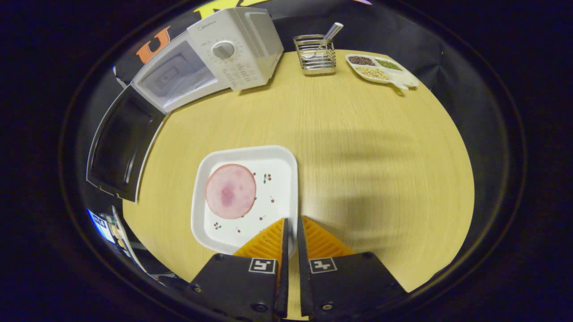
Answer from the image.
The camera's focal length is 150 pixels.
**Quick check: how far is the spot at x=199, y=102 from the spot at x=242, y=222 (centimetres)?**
36.6 cm

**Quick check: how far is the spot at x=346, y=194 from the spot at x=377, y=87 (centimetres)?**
23.3 cm

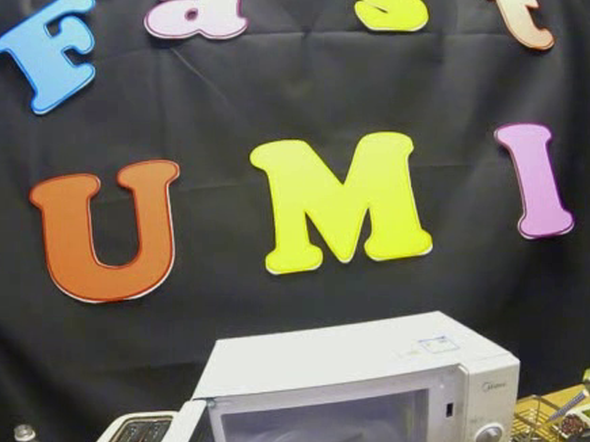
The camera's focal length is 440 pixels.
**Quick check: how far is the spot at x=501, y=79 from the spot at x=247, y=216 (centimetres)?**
69.9 cm

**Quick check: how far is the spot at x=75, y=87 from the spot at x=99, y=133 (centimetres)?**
14.0 cm

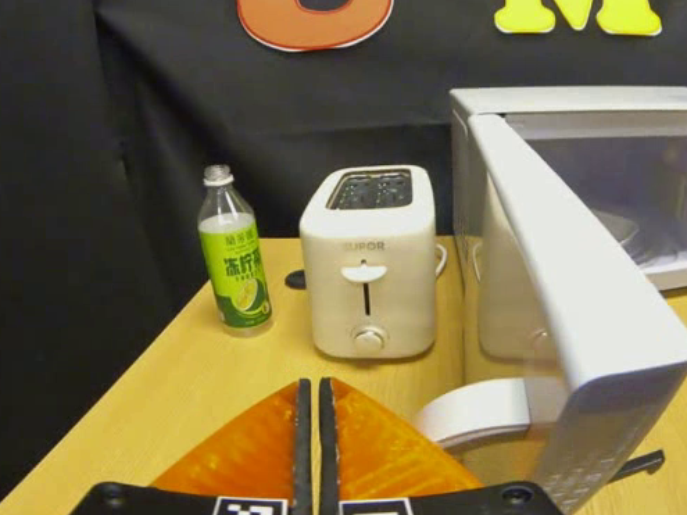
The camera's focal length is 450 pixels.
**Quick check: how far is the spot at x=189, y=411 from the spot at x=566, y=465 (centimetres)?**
32.5 cm

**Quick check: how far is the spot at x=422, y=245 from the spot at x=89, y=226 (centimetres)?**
56.3 cm

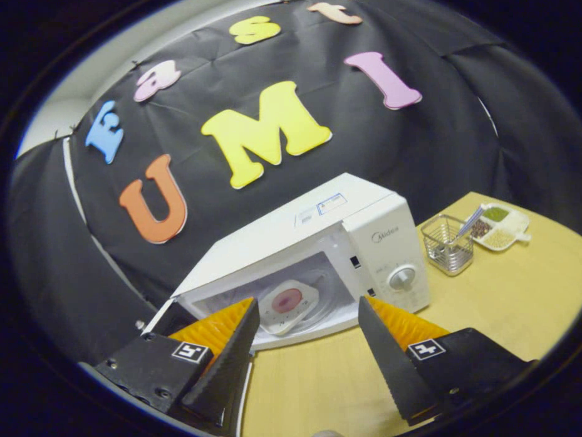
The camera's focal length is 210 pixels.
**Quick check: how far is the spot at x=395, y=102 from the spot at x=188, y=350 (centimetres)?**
79.5 cm

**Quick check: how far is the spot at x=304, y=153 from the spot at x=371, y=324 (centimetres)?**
58.0 cm

